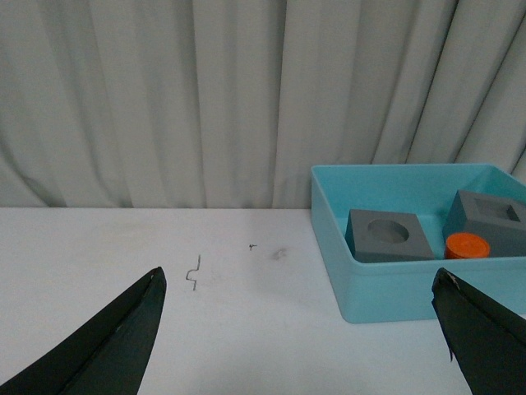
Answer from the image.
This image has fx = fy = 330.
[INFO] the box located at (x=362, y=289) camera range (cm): 35.7
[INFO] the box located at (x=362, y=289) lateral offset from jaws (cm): 10.0 right
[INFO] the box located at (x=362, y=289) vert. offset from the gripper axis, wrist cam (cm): 19.1 down
